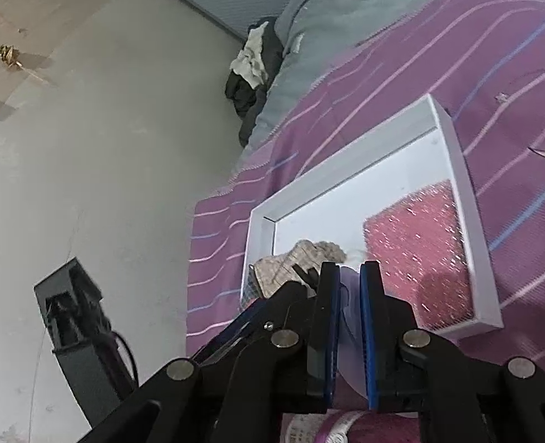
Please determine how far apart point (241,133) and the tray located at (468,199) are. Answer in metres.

0.778

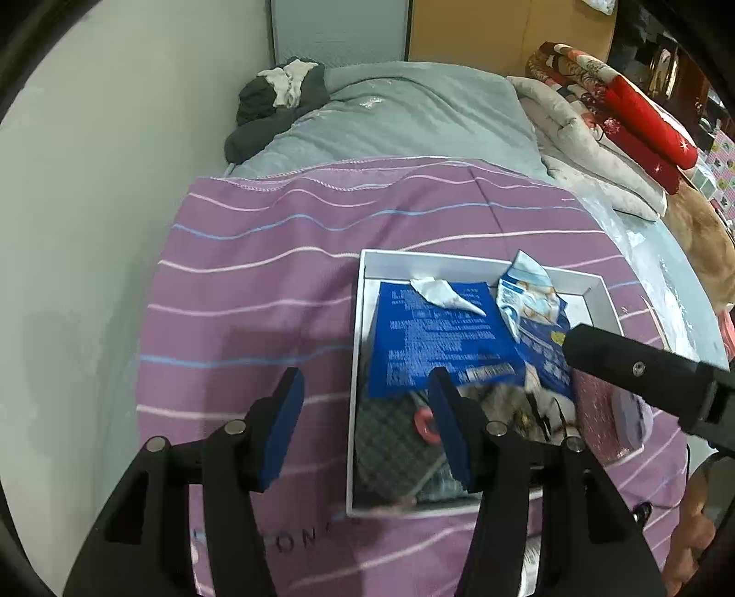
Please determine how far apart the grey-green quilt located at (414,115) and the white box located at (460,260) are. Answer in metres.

0.401

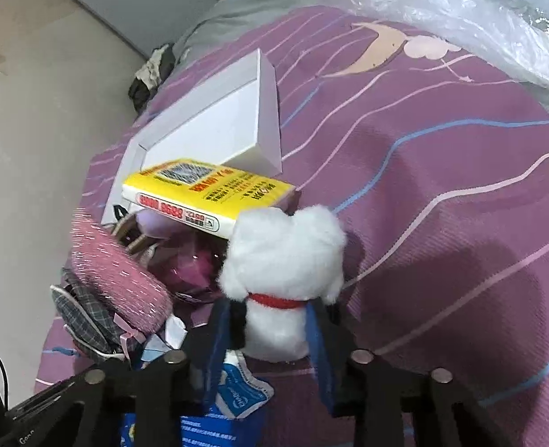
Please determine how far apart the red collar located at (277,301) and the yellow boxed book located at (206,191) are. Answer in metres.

0.078

